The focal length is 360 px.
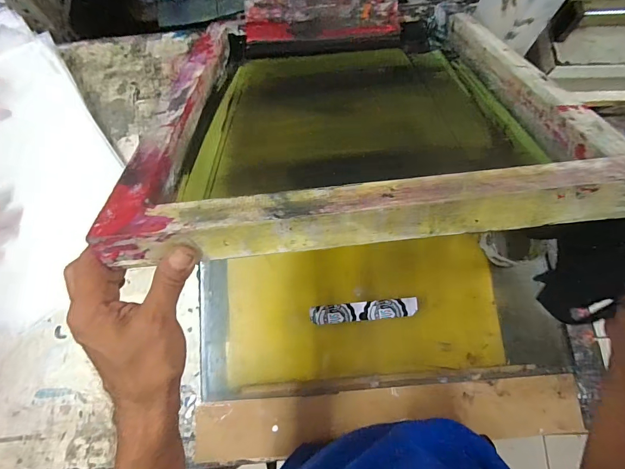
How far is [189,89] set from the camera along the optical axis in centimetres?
40.9

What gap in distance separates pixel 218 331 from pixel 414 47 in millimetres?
569

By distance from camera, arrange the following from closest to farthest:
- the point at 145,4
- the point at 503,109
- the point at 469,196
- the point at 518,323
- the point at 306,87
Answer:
the point at 469,196 < the point at 503,109 < the point at 306,87 < the point at 518,323 < the point at 145,4

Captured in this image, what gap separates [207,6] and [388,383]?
35.40 inches

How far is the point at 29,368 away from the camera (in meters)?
0.545

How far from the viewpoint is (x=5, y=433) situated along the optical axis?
526mm

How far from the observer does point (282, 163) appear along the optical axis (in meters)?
0.363

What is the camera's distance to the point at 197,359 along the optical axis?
1.758ft

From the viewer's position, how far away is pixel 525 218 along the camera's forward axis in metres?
0.258

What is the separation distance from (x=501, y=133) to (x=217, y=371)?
48.3 centimetres

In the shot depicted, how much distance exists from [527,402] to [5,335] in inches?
30.19

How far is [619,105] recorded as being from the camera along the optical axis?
644 mm

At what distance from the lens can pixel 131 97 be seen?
627mm

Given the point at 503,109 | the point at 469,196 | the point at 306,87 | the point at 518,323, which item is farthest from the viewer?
the point at 518,323

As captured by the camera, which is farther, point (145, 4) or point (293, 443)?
point (145, 4)

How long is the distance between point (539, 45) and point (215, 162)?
0.619 meters

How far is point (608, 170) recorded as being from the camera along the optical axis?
0.244 m

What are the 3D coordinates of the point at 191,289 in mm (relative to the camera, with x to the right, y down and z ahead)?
(-184, 83, 558)

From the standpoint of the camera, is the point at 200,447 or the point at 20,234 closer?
the point at 200,447

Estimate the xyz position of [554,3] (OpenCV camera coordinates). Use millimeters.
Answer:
(317, -301, 450)

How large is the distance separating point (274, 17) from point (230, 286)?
42.4cm

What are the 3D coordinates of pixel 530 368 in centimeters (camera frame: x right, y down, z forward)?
(30.6, 18.8, 49.6)

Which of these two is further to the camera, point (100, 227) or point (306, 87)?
point (306, 87)
